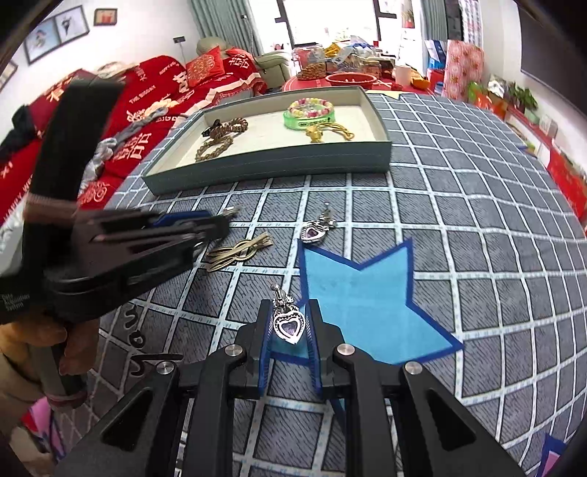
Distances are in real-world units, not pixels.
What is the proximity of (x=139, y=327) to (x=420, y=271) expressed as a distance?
220 mm

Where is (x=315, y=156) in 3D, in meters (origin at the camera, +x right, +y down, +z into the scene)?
(0.026, -0.086, 0.194)

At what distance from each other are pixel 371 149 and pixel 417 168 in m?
0.061

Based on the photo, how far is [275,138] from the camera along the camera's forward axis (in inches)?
10.56

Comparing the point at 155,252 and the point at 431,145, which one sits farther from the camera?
the point at 431,145

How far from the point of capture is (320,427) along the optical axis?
0.095 meters

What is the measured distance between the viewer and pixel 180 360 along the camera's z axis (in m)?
0.131

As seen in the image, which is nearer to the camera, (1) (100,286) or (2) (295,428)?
(1) (100,286)

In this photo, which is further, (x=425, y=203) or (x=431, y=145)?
(x=431, y=145)

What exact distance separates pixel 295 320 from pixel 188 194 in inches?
7.86

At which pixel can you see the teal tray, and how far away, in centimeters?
(270, 166), 20.9 centimeters

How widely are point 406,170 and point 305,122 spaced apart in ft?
0.467

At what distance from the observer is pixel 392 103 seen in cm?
30.4

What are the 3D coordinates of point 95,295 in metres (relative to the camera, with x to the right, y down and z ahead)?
(-0.076, 0.018, 0.064)

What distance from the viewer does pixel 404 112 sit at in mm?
279

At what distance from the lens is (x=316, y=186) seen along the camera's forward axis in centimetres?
20.1

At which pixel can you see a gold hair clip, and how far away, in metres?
(238, 251), 0.173 metres

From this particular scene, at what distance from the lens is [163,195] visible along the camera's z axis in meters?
0.258

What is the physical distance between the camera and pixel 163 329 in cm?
14.7

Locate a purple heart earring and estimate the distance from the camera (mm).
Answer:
(288, 325), 125 mm
